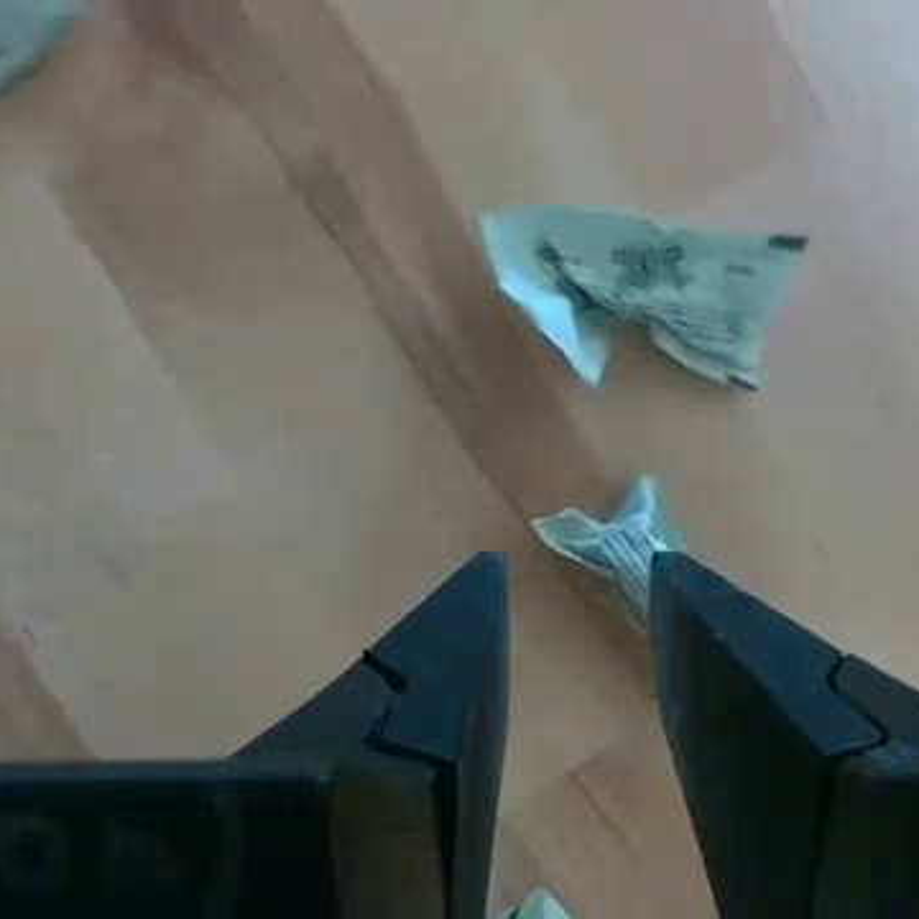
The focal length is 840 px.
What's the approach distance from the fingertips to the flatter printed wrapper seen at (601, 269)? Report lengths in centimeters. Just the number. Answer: 5.3
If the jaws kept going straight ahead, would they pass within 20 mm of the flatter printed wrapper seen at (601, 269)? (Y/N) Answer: N.
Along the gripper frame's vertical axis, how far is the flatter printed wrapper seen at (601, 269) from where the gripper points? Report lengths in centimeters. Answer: up: 3.5
